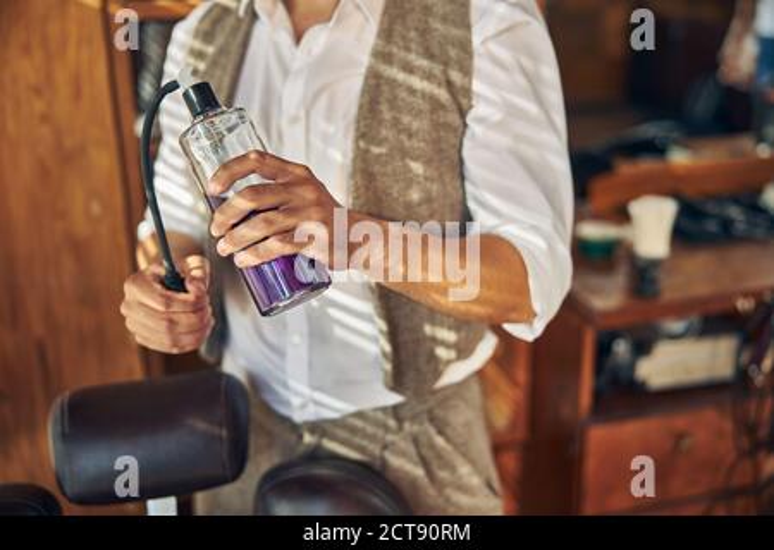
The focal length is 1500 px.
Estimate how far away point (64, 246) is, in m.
1.898
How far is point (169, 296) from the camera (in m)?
1.448
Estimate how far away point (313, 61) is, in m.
1.547
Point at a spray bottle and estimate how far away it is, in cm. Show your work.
Pixel: (205, 160)
Endpoints: (169, 83), (286, 310)
Span in pixels = sqrt((286 - 169)**2 + (310 - 83)**2) = 255 px
Actual span ~ 22.0 cm
Distance from the camera = focal length * actual span / span in pixels = 1500 * 22.0 / 255 = 129.4 cm
